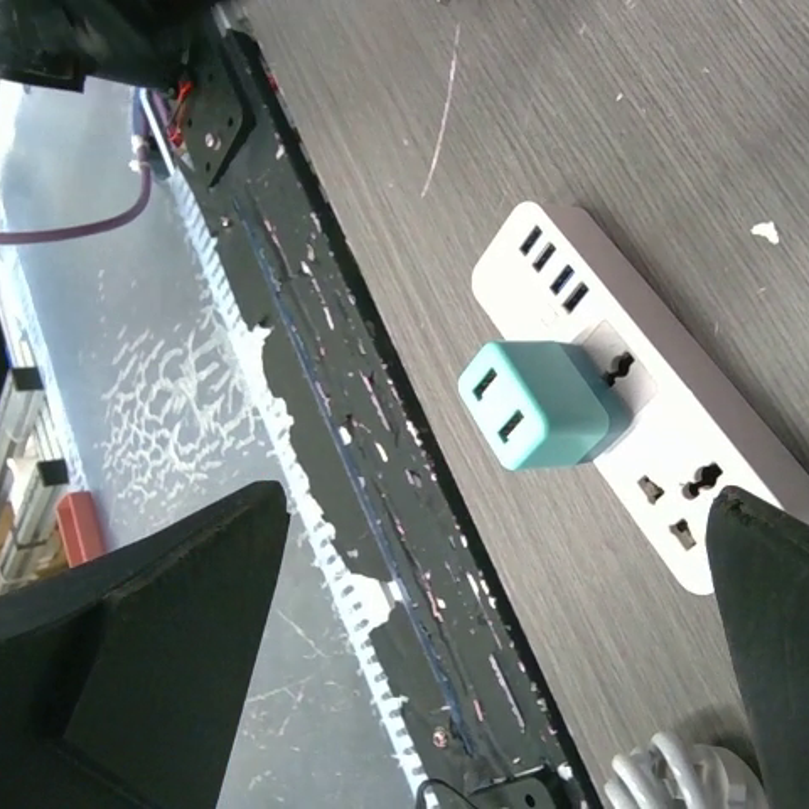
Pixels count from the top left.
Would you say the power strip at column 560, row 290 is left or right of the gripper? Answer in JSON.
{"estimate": "right"}
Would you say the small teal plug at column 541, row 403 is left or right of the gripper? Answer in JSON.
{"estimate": "right"}
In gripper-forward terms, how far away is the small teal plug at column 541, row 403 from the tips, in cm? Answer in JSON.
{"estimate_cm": 6.7}
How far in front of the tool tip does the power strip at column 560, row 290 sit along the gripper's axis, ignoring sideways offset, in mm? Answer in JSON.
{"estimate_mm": 129}
